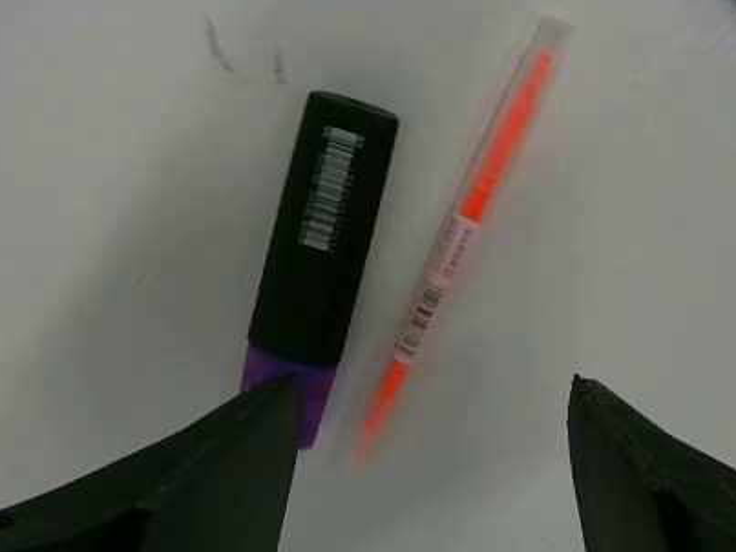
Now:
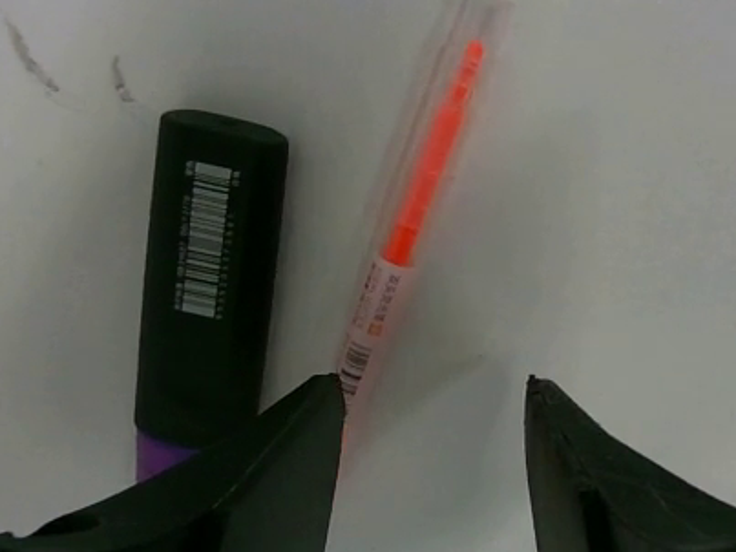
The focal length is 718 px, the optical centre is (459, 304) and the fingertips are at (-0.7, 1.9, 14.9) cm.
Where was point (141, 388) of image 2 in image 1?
[259, 308]
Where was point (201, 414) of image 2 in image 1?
[304, 331]
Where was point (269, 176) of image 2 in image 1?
[384, 144]
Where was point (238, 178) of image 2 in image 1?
[362, 141]
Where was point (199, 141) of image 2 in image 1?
[337, 111]
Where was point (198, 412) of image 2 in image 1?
[302, 329]
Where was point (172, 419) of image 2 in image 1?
[279, 335]
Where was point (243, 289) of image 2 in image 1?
[352, 230]
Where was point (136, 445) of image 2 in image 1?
[244, 358]
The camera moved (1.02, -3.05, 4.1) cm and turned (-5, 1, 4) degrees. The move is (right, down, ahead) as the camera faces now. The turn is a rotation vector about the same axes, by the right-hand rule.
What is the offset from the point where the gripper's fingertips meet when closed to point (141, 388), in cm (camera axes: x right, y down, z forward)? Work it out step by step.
Match in image 1: (259, 308)
Lens distortion: small
Corrected for the turn = (259, 308) rotated by (5, -1, -4) degrees = (243, 260)
Disparity in y = 260 − 388 = -128 px
Pixels from centre = 260 − 304 = -44 px
Depth = (focal length × move down − pixels from centre × move ahead) ÷ disparity = (718 × (-3.05) − (-44) × 4.1) ÷ (-128) = (-2189.9 − (-180.4)) ÷ (-128) = -2009.5 ÷ (-128) = 15.7 cm
Right of the camera = (x − centre x) × depth ÷ focal length = (141 − 459) × 15.7 ÷ 718 = -7.0 cm
Down from the camera = (y − centre y) × depth ÷ focal length = (388 − 304) × 15.7 ÷ 718 = 1.8 cm
From the fingertips = (right, down, depth) − fingertips = (-7.0, 1.8, 15.7) − (-0.7, 1.9, 14.9) = (-6.3, -0.1, 0.8) cm
If I closed now, would that point be between the fingertips? no
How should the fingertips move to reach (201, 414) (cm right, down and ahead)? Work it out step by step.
Match in image 1: (304, 331)
Lens distortion: small
Corrected for the turn = (304, 331) rotated by (5, -1, -4) degrees = (291, 280)
Disparity in y = 280 − 414 = -134 px
Pixels from centre = 280 − 304 = -24 px
Depth = (focal length × move down − pixels from centre × move ahead) ÷ disparity = (718 × (-3.05) − (-24) × 4.1) ÷ (-134) = (-2189.9 − (-98.4)) ÷ (-134) = -2091.5 ÷ (-134) = 15.6 cm
Right of the camera = (x − centre x) × depth ÷ focal length = (201 − 459) × 15.6 ÷ 718 = -5.6 cm
Down from the camera = (y − centre y) × depth ÷ focal length = (414 − 304) × 15.6 ÷ 718 = 2.4 cm
From the fingertips = (right, down, depth) − fingertips = (-5.6, 2.4, 15.6) − (-0.7, 1.9, 14.9) = (-4.9, 0.5, 0.7) cm
If I closed now, would that point be between the fingertips? maybe
